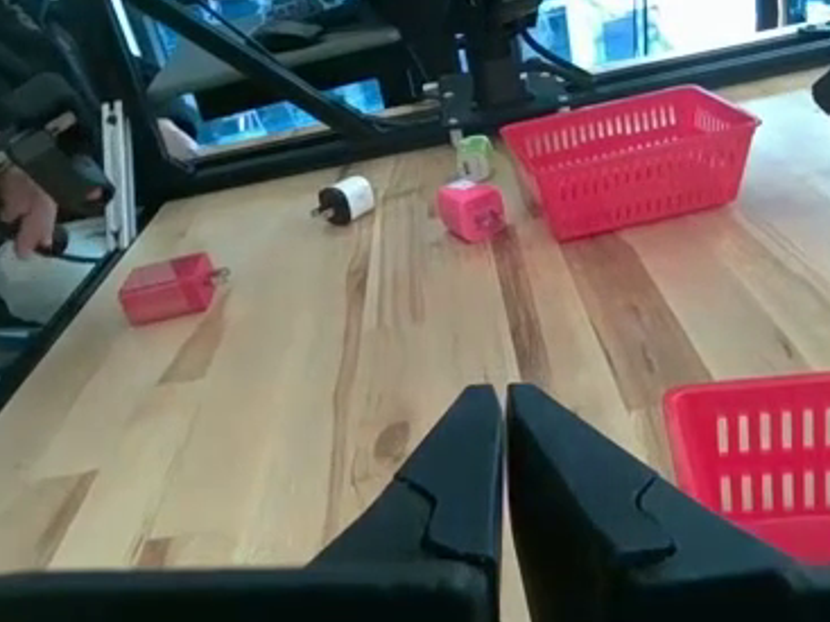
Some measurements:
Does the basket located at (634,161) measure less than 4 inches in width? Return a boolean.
False
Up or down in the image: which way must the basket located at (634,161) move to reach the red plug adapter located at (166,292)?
Down.
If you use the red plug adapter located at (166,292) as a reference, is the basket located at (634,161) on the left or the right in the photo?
Right.
